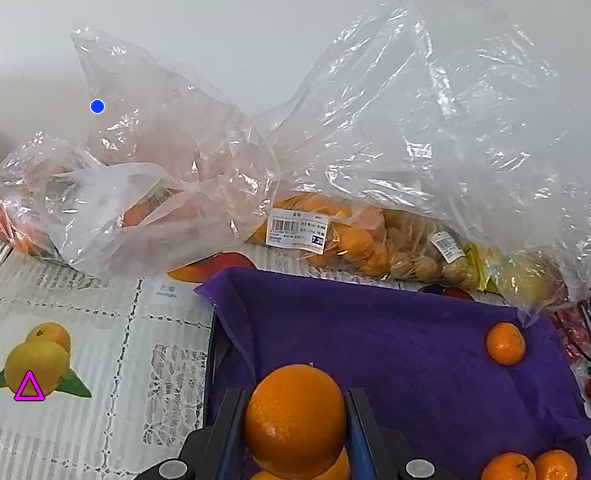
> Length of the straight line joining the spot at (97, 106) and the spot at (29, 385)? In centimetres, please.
Roughly 19.4 cm.
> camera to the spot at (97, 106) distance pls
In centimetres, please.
Roughly 20.7 cm.
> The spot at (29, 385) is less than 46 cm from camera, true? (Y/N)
Y.
